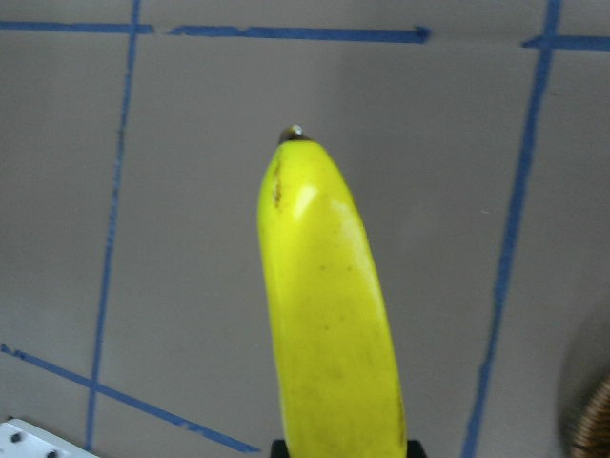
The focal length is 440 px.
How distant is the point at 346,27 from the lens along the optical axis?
0.386m

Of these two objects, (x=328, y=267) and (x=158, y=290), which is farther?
(x=158, y=290)

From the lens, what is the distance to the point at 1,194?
1.813 feet

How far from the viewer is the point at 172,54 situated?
1.482 ft

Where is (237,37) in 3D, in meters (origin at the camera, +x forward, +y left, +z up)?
(0.424, 0.066, 0.183)

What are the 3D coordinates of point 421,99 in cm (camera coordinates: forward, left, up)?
(36.5, -9.6, 10.6)

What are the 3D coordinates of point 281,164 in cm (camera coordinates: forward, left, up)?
(14.1, 0.8, 2.0)

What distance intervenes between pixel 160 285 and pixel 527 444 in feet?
1.201

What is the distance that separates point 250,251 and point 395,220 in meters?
0.143

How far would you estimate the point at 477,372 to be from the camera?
0.356 metres

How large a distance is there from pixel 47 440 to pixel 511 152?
592mm

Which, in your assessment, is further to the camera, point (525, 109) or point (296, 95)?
point (296, 95)

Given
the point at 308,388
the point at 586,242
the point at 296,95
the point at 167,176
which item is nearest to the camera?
the point at 308,388

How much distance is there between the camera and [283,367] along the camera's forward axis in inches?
5.02

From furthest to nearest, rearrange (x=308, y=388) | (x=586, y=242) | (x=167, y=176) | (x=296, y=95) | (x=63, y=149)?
(x=63, y=149) > (x=167, y=176) > (x=296, y=95) > (x=586, y=242) > (x=308, y=388)

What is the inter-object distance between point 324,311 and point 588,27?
1.079ft

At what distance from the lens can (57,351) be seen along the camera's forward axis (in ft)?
1.724

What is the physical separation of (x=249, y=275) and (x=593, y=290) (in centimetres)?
28.7

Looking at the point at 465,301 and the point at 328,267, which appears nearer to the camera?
the point at 328,267

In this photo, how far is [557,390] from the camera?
0.335 m

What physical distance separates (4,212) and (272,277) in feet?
1.837

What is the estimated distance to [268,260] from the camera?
0.134 meters

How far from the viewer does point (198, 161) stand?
445 millimetres
